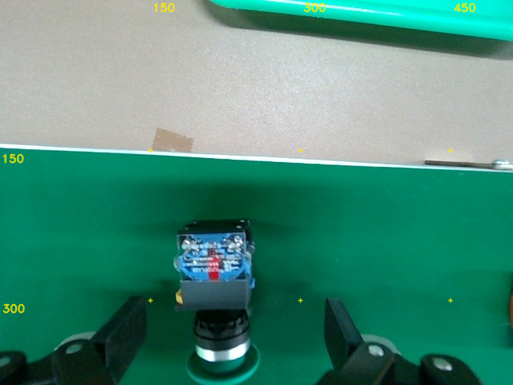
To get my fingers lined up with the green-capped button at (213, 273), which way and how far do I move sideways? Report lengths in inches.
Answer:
0.4in left
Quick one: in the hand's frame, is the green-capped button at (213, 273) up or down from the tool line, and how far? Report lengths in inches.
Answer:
1.1in up
